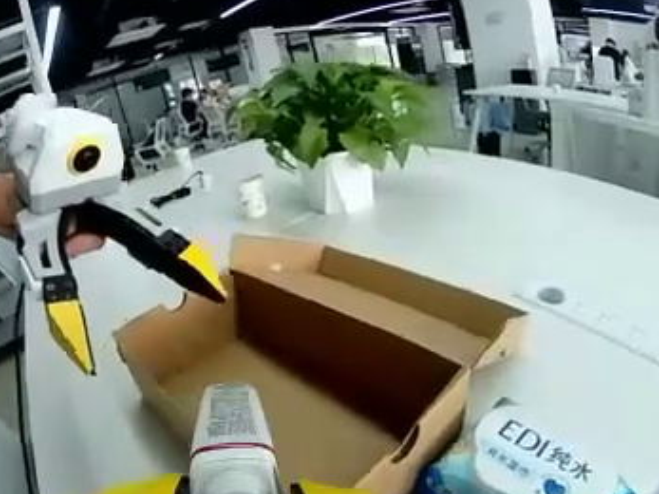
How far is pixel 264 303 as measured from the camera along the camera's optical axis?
415 mm

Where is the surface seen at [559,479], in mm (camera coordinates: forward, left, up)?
(183, -148, -128)

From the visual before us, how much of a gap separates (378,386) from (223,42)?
6664 mm

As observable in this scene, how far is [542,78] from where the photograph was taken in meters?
4.389

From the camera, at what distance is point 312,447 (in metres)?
0.306

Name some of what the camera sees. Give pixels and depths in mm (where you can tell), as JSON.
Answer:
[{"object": "potted plant", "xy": [333, 118], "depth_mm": 690}, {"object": "clear plastic bottle", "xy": [234, 479]}]

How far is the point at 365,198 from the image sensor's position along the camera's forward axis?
80.8 cm

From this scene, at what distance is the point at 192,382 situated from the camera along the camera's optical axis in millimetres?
390

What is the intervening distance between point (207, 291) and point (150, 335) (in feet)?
0.493

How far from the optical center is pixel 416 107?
0.694 metres

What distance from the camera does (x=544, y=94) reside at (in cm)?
282.4

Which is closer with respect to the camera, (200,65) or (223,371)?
(223,371)

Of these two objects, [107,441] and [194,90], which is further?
[194,90]

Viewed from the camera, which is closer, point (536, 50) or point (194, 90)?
point (536, 50)

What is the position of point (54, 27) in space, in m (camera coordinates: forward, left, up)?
(3.365, 2.974, 2.745)

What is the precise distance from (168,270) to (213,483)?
0.694ft

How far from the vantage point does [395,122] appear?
683 mm

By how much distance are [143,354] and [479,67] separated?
5.792 m
